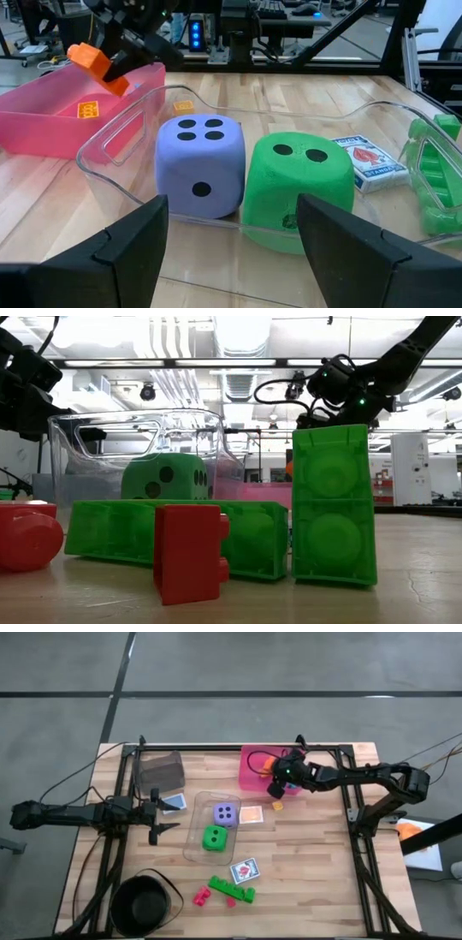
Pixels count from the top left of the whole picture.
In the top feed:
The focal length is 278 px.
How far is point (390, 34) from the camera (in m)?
0.645
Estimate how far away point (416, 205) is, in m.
0.287
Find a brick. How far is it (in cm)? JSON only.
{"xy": [87, 58], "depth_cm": 38.5}
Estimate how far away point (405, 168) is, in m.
0.315
